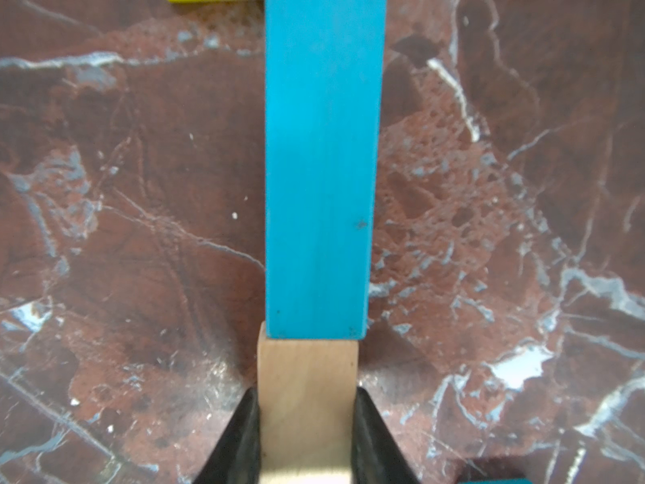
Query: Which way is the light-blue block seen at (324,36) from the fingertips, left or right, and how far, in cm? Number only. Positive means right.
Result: 0.4
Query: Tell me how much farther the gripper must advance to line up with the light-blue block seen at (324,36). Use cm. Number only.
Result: 1.7
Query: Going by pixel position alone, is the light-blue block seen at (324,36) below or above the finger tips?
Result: above
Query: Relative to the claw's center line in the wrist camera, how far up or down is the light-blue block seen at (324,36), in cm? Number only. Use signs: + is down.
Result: -10.0
